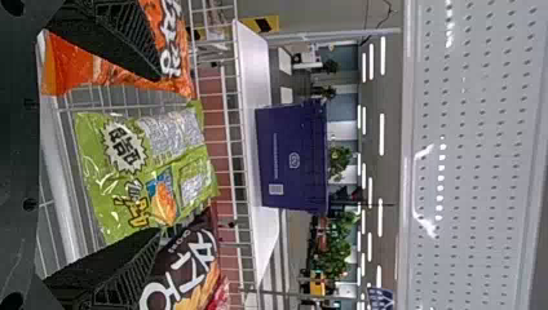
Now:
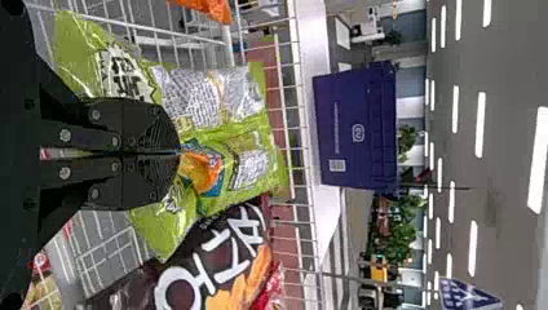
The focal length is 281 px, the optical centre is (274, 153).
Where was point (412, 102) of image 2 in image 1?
[347, 126]
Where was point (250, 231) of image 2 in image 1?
[204, 252]
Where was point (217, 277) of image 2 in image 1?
[181, 288]
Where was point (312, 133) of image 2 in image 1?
[253, 159]
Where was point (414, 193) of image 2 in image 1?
[349, 209]
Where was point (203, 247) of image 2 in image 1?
[172, 267]
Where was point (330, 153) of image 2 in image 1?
[270, 178]
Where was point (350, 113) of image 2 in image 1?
[288, 142]
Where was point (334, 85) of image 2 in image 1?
[273, 118]
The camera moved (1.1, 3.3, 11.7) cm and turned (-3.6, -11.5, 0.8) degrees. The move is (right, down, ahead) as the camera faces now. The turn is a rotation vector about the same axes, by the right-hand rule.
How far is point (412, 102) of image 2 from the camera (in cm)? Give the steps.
Match in image 1: (347, 126)
Lens distortion: small
Corrected for the turn = (347, 126) rotated by (3.6, 11.5, -0.8) degrees = (412, 104)
Parallax in y = 104 − 102 = 2 px, too small to triangulate
Estimated depth ≈ 930.7 cm
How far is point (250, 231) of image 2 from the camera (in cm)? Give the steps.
Match in image 1: (204, 252)
Lens distortion: small
Corrected for the turn = (204, 252) rotated by (3.6, 11.5, -0.8) degrees = (264, 231)
Parallax in x = 264 − 250 = 14 px
Pixels from centre = 264 − 274 = -10 px
Depth = (focal length × move right − pixels from centre × move ahead) ÷ parallax = (281 × 1.1 − (-10) × 11.7) ÷ 14 = (309.1 − (-117)) ÷ 14 = 426.1 ÷ 14 = 30.4 cm
